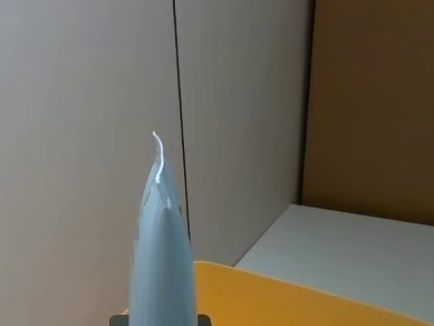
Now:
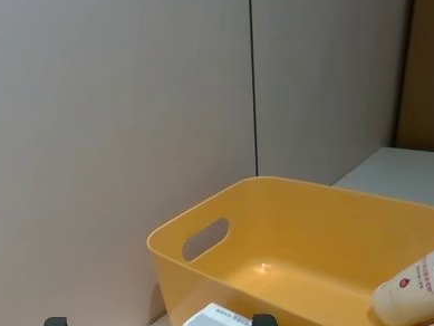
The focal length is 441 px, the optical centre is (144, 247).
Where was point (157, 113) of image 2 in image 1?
[102, 219]
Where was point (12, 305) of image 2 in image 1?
out of view
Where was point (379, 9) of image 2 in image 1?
[284, 90]
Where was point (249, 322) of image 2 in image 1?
out of view
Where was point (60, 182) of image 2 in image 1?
[14, 304]
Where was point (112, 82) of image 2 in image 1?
[60, 201]
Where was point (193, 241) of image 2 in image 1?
out of view
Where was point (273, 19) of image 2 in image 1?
[200, 115]
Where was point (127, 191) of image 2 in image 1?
[76, 296]
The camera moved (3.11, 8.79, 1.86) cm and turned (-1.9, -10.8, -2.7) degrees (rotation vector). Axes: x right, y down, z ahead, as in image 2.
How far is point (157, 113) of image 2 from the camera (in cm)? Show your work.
Same point in image 1: (102, 219)
Lens distortion: small
Without the rotation = (102, 219) rotated by (1.9, 10.8, 2.7) degrees = (187, 204)
Disparity in y = 204 - 113 = 91 px
Pixels from centre = 204 - 247 = -43 px
Depth = (focal length * move down - pixels from centre * move ahead) / disparity = (441 * 8.79 - (-43) * 1.86) / 91 = (3876.39 - (-79.98)) / 91 = 3956.37 / 91 = 43.5 cm
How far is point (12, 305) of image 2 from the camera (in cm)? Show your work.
Same point in image 1: out of view, so can't triangulate
Depth by eye: about 37.6 cm
